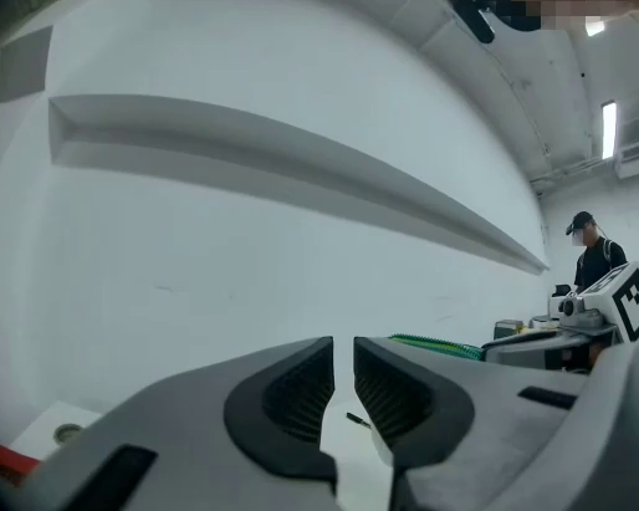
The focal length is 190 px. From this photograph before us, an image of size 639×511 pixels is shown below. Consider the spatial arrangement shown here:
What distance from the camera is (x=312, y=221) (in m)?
0.598

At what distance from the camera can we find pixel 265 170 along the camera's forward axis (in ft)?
1.840

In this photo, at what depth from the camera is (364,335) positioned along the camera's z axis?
609 mm

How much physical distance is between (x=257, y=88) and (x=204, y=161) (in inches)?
10.17

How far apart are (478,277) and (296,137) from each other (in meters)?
1.280

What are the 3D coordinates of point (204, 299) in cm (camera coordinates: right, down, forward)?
(-30.0, 11.4, 45.8)

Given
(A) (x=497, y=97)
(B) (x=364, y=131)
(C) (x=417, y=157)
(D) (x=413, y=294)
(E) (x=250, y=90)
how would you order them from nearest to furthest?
1. (E) (x=250, y=90)
2. (B) (x=364, y=131)
3. (C) (x=417, y=157)
4. (D) (x=413, y=294)
5. (A) (x=497, y=97)

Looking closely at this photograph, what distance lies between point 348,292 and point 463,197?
699mm

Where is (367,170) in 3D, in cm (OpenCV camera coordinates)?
(15.8, -29.0, 59.0)

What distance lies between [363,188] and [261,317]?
572 mm

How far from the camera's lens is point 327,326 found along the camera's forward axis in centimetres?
56.8

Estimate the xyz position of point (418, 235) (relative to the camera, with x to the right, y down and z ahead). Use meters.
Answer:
(0.446, -0.089, 0.774)

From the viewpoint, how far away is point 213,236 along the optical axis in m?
0.486

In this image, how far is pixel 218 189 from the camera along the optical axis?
1.651 feet

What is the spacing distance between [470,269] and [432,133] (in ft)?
2.680

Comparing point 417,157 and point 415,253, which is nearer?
point 417,157

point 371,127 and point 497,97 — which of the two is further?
point 497,97

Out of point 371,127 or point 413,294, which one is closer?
point 371,127

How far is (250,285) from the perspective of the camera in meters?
0.506

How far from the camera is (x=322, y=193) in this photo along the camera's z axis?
0.624 metres

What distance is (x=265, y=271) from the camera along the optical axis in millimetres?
525

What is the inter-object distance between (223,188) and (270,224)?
0.176 metres

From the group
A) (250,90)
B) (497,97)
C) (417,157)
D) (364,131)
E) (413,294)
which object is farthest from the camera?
(497,97)
